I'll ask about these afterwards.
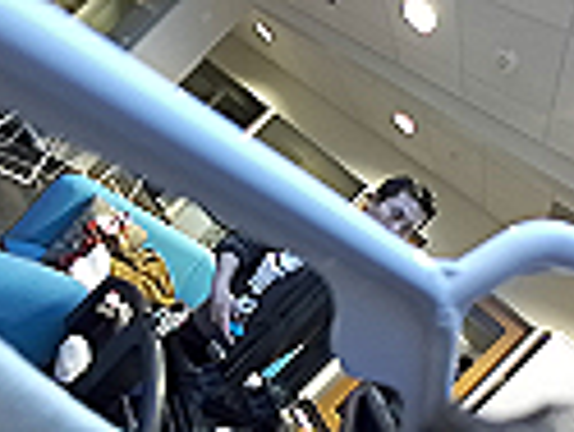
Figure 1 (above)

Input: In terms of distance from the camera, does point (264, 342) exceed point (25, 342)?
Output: Yes.
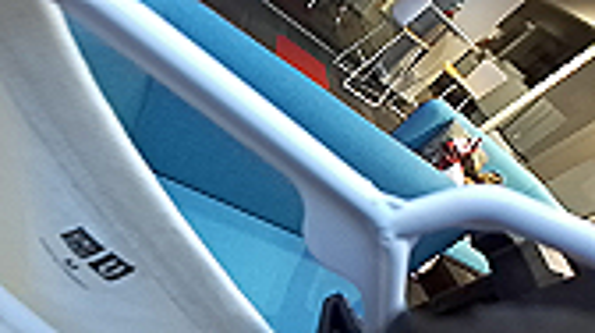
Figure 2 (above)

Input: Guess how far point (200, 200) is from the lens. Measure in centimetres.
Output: 74.9 cm.
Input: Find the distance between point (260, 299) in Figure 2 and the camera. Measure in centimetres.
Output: 69.0 cm.
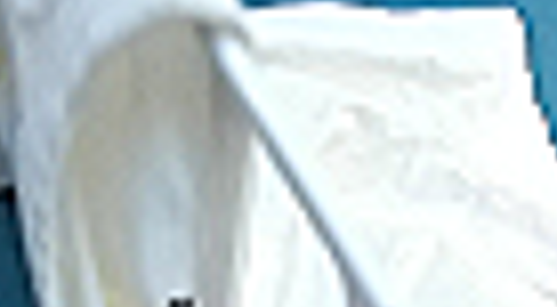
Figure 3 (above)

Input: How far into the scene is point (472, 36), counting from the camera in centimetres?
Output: 64.6 cm.
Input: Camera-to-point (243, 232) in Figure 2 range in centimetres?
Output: 77.3 cm.
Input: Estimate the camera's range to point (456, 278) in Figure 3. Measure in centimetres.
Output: 50.0 cm.
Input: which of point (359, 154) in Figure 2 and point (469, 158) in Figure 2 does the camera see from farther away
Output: Point (469, 158) in Figure 2.
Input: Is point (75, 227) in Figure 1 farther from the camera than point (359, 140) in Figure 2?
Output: Yes.
